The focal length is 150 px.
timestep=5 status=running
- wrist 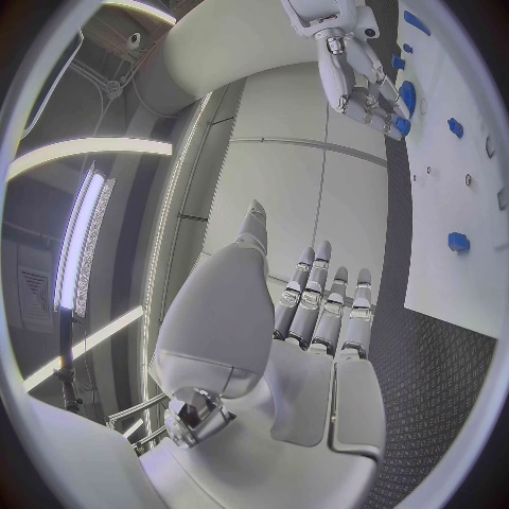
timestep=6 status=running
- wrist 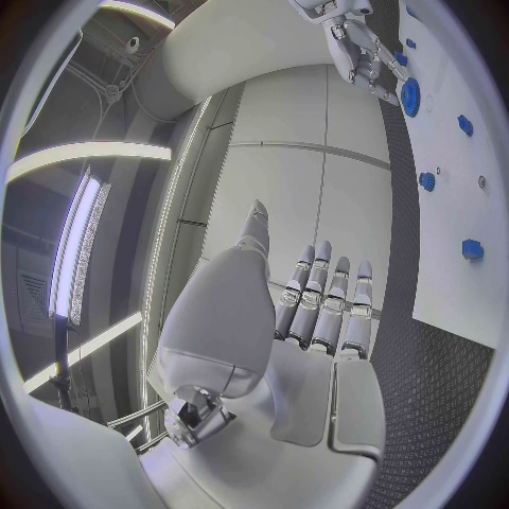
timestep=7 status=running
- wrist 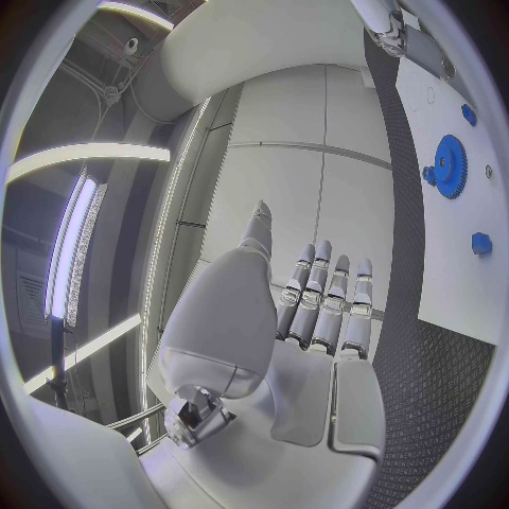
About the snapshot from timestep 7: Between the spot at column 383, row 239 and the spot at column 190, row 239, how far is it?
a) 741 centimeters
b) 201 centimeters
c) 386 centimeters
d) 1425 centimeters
b
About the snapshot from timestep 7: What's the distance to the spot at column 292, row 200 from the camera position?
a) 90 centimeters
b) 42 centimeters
a
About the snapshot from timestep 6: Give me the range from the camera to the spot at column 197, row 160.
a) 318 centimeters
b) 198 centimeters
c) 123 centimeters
b
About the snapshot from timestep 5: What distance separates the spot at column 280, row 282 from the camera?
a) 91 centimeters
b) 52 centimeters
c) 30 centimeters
a
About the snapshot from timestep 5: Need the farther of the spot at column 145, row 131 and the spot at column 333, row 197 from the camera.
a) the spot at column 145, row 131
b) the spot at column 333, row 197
a
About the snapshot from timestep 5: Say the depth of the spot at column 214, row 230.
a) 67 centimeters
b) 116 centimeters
b
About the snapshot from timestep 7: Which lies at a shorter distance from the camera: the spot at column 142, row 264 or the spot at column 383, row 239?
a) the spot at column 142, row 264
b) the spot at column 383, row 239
b
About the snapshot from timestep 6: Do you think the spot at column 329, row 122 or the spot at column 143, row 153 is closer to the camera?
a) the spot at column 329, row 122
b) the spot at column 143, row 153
a
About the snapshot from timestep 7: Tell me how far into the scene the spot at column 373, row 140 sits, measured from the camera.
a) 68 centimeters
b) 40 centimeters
a
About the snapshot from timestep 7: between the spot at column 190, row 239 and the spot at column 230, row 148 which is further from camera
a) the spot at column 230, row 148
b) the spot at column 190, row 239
b
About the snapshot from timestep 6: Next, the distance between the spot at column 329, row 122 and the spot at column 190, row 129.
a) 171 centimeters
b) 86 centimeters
a
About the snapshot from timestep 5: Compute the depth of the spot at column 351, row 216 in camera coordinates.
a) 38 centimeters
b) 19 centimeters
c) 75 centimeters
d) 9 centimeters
c
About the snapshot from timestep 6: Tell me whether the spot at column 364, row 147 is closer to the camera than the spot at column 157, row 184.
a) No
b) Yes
b
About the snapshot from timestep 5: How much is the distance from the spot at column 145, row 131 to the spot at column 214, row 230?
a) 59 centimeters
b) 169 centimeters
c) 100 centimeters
b
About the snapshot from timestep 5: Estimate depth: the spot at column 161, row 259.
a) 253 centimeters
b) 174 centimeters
b
